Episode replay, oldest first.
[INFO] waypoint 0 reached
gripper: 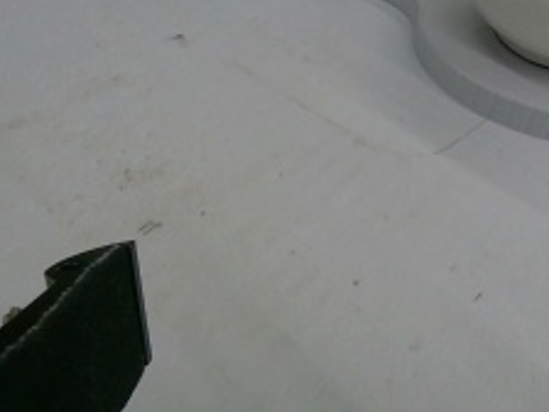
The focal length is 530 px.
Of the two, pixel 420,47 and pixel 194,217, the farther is pixel 420,47.
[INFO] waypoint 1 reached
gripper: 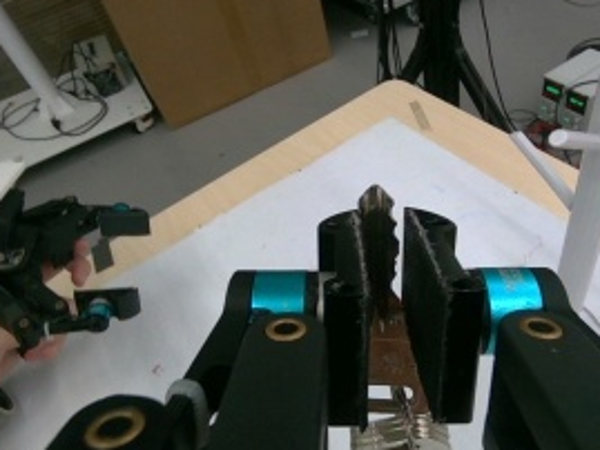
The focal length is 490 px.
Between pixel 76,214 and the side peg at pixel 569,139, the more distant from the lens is pixel 76,214.
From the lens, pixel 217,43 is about 1.84 m away.
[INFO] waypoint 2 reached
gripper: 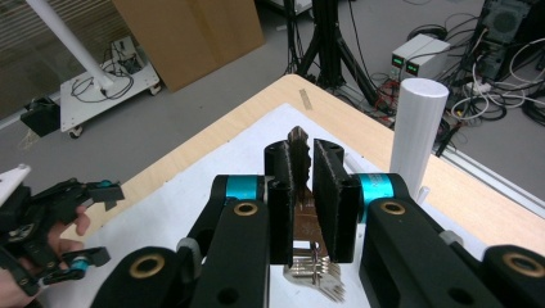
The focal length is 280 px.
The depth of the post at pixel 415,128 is 0.13 m.
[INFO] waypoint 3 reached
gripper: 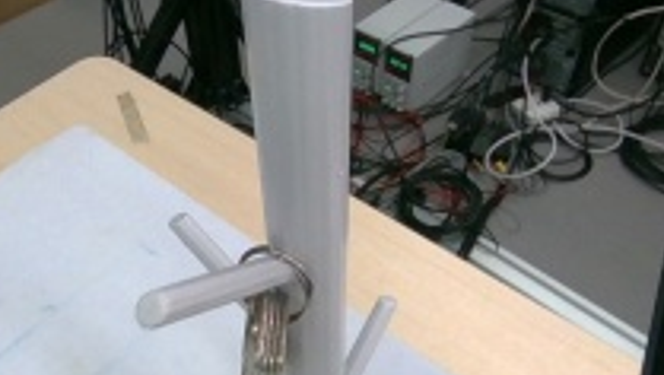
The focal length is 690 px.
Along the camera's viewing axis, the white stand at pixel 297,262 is 0.16 m out.
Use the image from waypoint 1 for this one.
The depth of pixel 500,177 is 0.49 m.
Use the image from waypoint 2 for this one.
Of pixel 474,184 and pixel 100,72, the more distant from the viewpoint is pixel 100,72.
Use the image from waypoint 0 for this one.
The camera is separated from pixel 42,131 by 0.26 m.
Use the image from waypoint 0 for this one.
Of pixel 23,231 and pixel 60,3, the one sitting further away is pixel 60,3.
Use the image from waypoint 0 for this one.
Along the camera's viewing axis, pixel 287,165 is 0.24 m out.
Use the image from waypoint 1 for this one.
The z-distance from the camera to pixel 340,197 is 0.52 m.
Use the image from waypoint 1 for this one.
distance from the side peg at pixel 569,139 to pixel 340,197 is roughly 0.33 m
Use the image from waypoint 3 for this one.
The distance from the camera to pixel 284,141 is 0.14 m.
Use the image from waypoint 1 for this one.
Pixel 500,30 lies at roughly 1.97 m from the camera.
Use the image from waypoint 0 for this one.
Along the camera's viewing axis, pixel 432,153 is 0.24 m out.
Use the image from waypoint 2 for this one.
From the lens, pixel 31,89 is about 2.06 m away.
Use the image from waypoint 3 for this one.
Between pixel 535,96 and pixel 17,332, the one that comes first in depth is pixel 17,332.
